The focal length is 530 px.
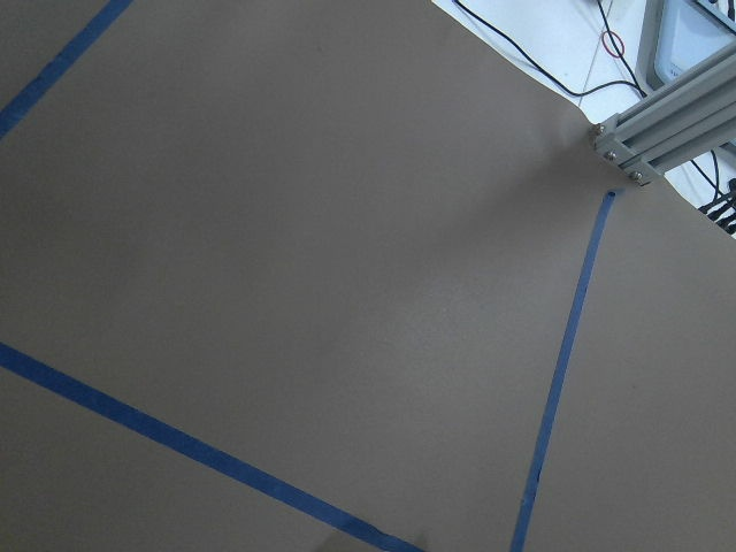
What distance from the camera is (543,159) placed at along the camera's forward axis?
0.46 metres

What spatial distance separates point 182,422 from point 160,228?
11.3cm

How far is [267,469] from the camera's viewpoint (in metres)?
0.30

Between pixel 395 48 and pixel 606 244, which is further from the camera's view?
pixel 606 244

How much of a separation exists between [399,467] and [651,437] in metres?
0.23

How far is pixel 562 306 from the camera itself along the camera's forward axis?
42.6cm

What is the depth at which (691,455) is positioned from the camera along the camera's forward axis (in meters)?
0.44

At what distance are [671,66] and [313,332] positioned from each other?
2.242 ft

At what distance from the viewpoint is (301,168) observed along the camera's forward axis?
364mm

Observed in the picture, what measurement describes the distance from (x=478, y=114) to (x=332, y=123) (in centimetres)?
13.4

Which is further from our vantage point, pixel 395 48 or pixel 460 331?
pixel 395 48

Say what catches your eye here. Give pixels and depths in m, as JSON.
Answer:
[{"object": "aluminium post", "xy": [667, 114], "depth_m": 0.429}]

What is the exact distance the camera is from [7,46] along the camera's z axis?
308mm

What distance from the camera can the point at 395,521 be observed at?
324 mm

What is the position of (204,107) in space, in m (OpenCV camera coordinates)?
(-0.107, -0.112, 0.347)

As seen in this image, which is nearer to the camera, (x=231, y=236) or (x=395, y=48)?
(x=231, y=236)

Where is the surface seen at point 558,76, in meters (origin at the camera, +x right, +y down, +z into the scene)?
(0.236, -0.252, 0.664)

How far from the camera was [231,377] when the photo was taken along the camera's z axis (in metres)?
0.31
